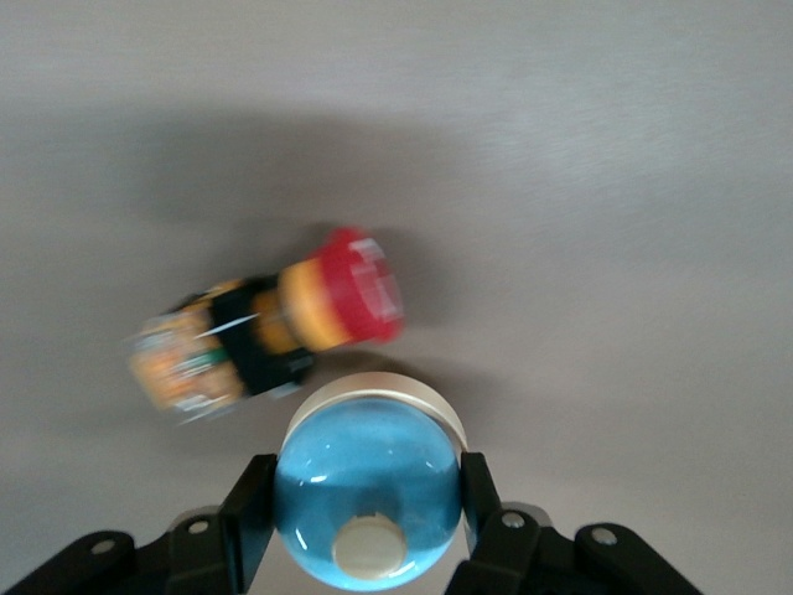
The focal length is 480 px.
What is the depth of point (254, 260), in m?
0.166
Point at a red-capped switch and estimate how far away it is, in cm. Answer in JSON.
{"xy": [267, 330], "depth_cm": 14.5}
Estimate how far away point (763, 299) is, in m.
0.171
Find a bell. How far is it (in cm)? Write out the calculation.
Location: (368, 484)
Edges: (275, 474), (461, 489)
Size in pixels = √((461 - 275)² + (489 - 474)²) = 187 px
Physical size ≈ 5.4 cm
Depth = focal length · physical size / size in pixels = 480 · 5.4 / 187 = 13.9 cm
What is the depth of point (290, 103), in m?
0.151
